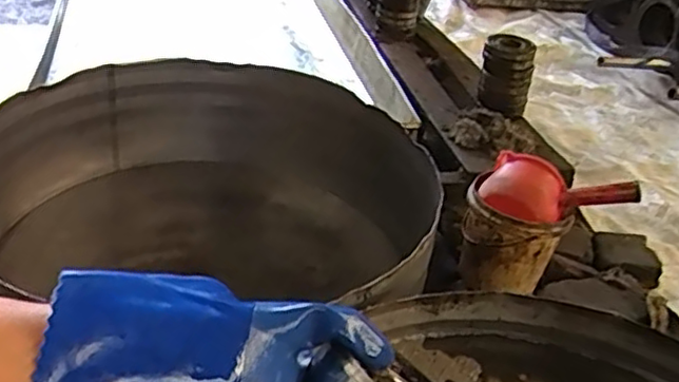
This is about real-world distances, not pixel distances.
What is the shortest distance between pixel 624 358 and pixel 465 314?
6.57 inches

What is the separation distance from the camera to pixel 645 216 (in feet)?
5.00

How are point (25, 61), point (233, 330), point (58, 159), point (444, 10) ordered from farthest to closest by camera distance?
point (444, 10) > point (25, 61) > point (58, 159) > point (233, 330)

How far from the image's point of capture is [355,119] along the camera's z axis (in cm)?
103.8

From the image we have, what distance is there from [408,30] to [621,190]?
3.122 feet

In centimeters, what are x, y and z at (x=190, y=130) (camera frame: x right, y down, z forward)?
(-25.0, -10.2, 113.1)

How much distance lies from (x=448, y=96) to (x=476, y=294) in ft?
3.49

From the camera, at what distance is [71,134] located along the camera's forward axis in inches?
40.58

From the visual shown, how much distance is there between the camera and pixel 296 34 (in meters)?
1.85

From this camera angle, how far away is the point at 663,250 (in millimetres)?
1448

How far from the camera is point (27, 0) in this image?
2.11m

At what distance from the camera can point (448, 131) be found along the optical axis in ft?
4.97

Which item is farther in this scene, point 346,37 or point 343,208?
point 346,37

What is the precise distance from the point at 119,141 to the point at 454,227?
0.66 metres

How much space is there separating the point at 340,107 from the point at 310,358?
0.65 meters

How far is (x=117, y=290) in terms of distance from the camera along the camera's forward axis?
1.249 ft

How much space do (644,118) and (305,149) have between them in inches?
50.87

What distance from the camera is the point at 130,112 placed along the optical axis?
1073 mm

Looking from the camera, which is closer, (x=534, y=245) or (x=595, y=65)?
(x=534, y=245)

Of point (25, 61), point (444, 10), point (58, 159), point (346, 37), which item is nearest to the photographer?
point (58, 159)

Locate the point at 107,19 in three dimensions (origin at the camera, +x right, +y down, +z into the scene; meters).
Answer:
(-0.699, -0.515, 2.028)

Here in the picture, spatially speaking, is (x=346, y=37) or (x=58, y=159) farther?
(x=346, y=37)

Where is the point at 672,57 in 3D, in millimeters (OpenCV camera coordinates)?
(1040, -417, 2108)
